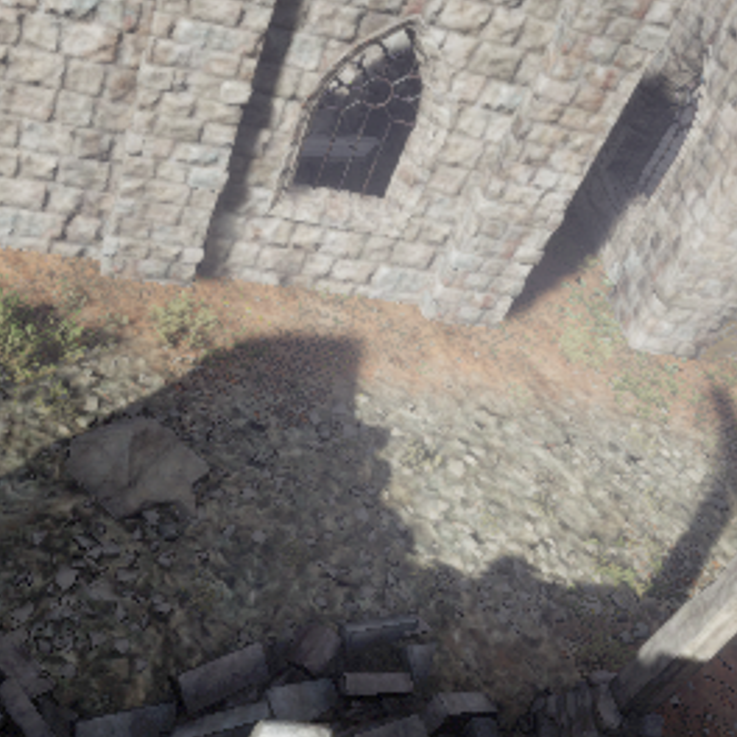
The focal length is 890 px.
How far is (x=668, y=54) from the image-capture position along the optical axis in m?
16.0

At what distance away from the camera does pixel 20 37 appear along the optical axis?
32.5 ft

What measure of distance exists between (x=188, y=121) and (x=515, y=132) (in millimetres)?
4395

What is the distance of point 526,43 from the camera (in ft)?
36.7

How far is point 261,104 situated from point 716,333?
8711 millimetres

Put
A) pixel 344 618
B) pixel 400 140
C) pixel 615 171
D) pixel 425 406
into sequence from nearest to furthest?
pixel 344 618
pixel 425 406
pixel 400 140
pixel 615 171

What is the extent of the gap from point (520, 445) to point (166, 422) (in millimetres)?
4865

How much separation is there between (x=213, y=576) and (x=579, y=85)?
7490 millimetres

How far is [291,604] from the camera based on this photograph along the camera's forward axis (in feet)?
31.6

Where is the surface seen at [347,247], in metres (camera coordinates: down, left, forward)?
(-1.88, 0.33, 13.17)

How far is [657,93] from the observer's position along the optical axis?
16332mm

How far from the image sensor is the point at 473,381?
43.8 ft

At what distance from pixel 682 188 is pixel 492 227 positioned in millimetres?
3758

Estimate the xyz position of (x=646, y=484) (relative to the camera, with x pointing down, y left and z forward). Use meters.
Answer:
(1.47, -3.79, 12.91)

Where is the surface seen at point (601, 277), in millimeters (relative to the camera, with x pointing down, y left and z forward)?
(-1797, -4296, 16737)

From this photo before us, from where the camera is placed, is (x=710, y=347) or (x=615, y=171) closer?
(x=710, y=347)

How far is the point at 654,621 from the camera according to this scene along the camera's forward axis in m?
11.2

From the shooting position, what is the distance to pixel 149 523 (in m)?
9.68

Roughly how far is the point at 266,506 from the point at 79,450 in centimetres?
217

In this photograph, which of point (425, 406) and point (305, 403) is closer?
point (305, 403)

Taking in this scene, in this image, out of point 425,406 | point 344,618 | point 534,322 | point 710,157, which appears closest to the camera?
point 344,618

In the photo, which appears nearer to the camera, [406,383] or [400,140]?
[406,383]

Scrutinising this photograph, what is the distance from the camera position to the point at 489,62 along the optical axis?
1130cm
